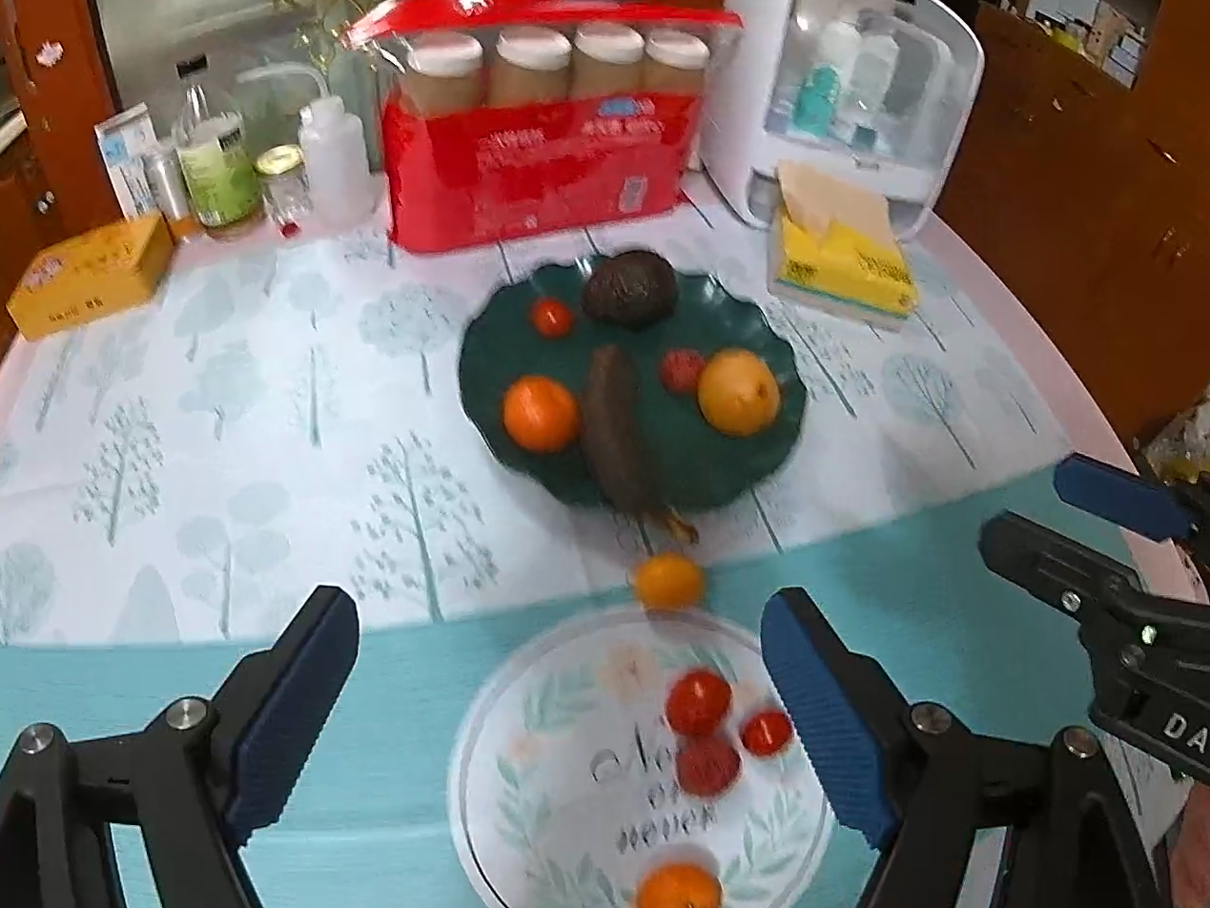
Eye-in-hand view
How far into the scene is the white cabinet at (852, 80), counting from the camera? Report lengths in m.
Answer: 0.467
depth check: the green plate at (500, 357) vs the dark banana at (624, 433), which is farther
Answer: green plate
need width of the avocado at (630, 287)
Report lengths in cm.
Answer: 6.9
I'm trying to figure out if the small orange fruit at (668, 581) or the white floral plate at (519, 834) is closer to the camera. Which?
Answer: white floral plate
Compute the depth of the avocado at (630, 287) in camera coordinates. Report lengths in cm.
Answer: 40.8
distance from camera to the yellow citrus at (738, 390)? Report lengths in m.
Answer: 0.354
